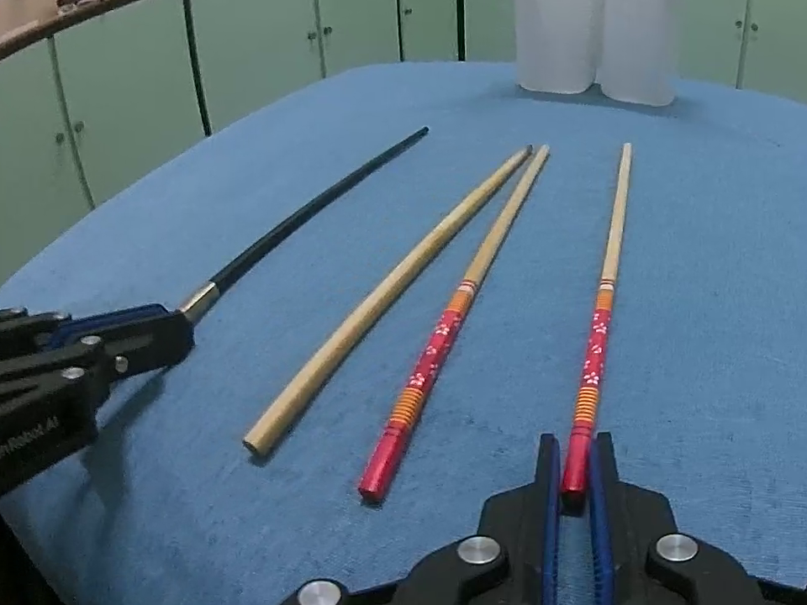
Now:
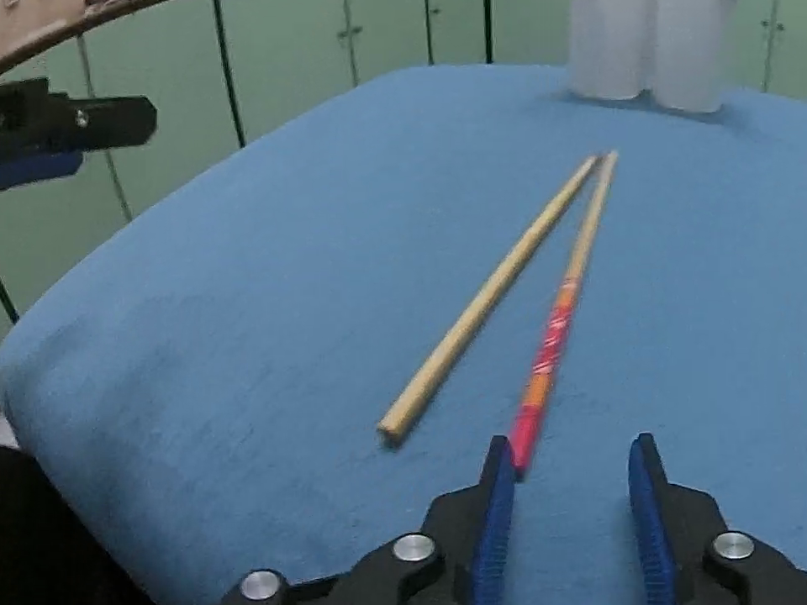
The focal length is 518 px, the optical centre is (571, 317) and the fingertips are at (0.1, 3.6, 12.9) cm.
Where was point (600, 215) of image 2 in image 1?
[516, 212]
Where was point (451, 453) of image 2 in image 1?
[312, 472]
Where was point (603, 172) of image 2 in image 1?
[530, 167]
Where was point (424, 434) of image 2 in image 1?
[289, 450]
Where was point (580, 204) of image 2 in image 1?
[498, 201]
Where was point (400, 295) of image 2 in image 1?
[292, 301]
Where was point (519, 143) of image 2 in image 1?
[450, 139]
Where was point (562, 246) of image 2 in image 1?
[469, 246]
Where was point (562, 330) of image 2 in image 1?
[447, 337]
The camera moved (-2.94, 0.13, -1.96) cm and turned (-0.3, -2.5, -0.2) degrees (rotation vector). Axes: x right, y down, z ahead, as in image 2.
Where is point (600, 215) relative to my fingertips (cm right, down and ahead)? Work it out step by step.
Same point in image 1: (516, 212)
Lens distortion: small
With the camera's turn undone = (516, 212) rotated by (0.3, 2.5, 0.2) degrees = (539, 209)
Shift in x = 539 - 600 = -61 px
Pixels from centre = 539 - 571 = -32 px
Depth = (focal length * move right - pixels from centre * move ahead) / shift = (518 * (-2.94) - (-32) * (-1.96)) / (-61) = (-1522.92 - 62.72) / (-61) = -1585.64 / (-61) = 26.0 cm
Right of the camera = (x - centre x) * depth / focal length = (600 - 571) * 26.0 / 518 = 1.5 cm
Down from the camera = (y - centre y) * depth / focal length = (215 - 317) * 26.0 / 518 = -5.1 cm
Offset = (right, down, depth) - fingertips = (1.5, -5.1, 26.0) - (0.1, 3.6, 12.9) = (1.4, -8.7, 13.1) cm
Between the fingers? no
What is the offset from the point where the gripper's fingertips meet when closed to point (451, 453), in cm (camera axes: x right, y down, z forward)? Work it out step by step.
Same point in image 1: (312, 472)
Lens distortion: too large to triangulate
Depth by eye: about 14.5 cm
Right of the camera: about -3.5 cm
Down from the camera: about 4.0 cm
Offset = (right, down, depth) - fingertips = (-3.5, 4.0, 14.5) - (0.1, 3.6, 12.9) = (-3.6, 0.4, 1.6) cm
Between the fingers? maybe
